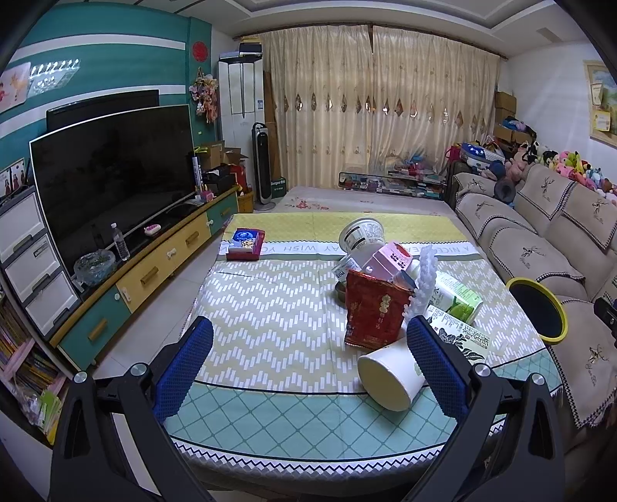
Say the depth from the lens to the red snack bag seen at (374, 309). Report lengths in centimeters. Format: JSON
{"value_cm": 29.0}
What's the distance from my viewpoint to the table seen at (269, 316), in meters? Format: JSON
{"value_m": 0.372}
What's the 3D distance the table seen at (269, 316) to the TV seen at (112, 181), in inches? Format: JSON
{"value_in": 63.8}
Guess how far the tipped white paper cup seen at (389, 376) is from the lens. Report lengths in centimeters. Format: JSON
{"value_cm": 21.2}
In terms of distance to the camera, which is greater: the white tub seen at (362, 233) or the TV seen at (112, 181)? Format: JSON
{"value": "TV"}
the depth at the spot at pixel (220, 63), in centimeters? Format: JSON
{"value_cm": 189.1}
